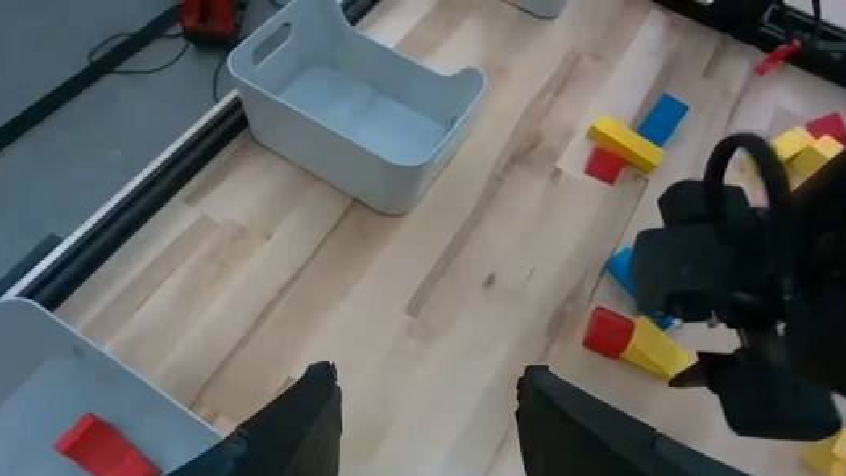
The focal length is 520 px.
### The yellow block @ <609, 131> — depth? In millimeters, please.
roughly 525 mm

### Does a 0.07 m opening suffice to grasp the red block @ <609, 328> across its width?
yes

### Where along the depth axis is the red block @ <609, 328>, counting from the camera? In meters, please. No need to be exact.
roughly 0.42 m

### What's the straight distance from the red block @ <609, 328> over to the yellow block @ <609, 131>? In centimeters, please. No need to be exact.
roughly 22 cm

